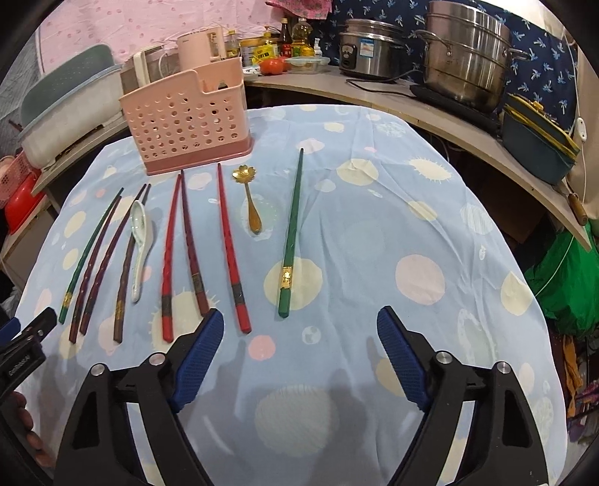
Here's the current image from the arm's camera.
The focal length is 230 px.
distance from camera to pixel <209, 323>?

approx. 9.5 centimeters

The small gold spoon at <250, 200> is how far from the camera?

approx. 24.6 centimeters

What distance separates the pink perforated utensil holder at <187, 123> from the camera?

approx. 25.8 centimeters

Guess how far pixel <456, 127> is from the lens.

approx. 39.3 centimeters

i need the depth for pixel <161, 358>

approx. 6.7 centimeters

